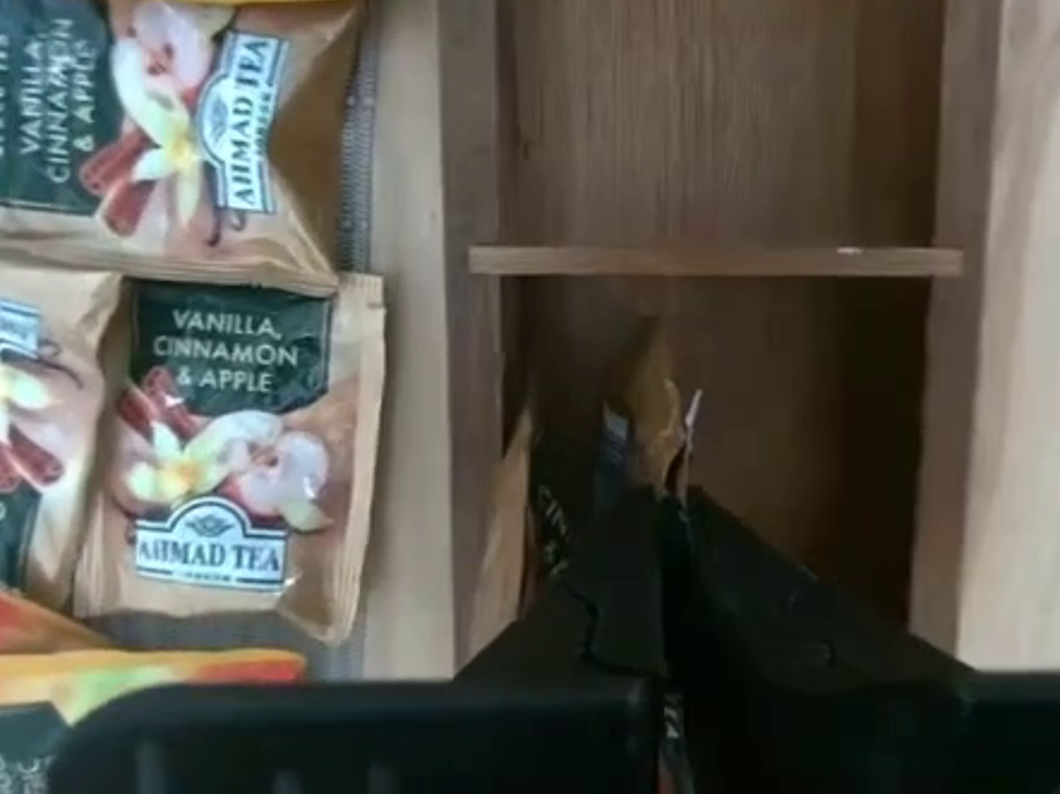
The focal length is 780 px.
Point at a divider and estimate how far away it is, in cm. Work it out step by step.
Pixel: (713, 265)
Opposite edges: (468, 261), (962, 261)
Size in pixels = 962 - 468 = 494 px
Real size ≈ 9.8 cm
Depth = focal length * real size / size in pixels = 780 * 9.8 / 494 = 15.5 cm
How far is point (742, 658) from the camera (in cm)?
6.6
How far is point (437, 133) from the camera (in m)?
0.152
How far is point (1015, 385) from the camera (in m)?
0.157
